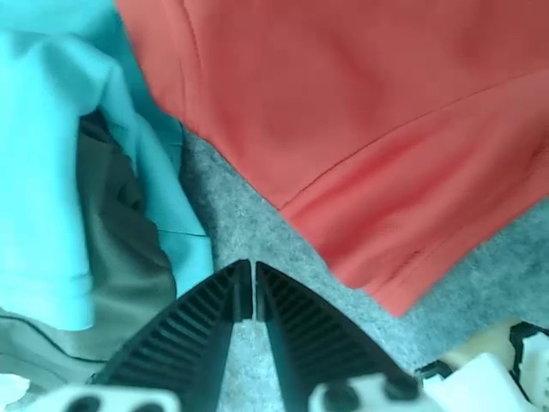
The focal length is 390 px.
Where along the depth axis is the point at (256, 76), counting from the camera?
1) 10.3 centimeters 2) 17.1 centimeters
2
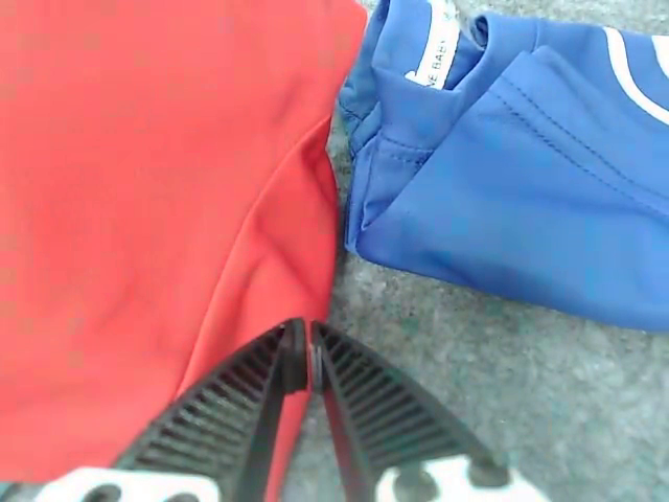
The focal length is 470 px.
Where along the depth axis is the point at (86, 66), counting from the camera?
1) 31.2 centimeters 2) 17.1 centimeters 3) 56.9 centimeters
2
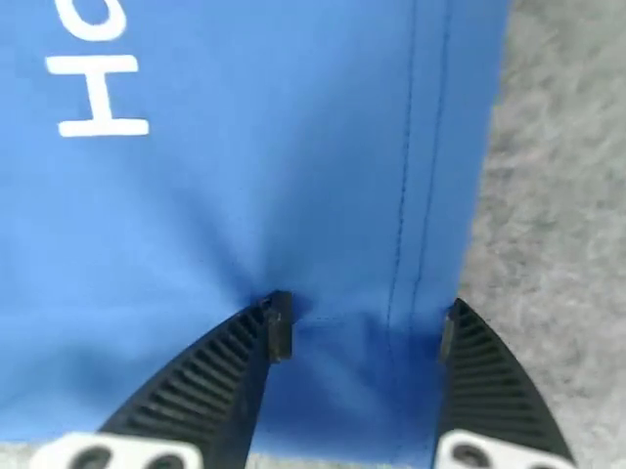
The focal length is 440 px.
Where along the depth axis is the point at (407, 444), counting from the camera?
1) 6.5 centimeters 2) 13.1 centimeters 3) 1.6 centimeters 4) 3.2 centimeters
2
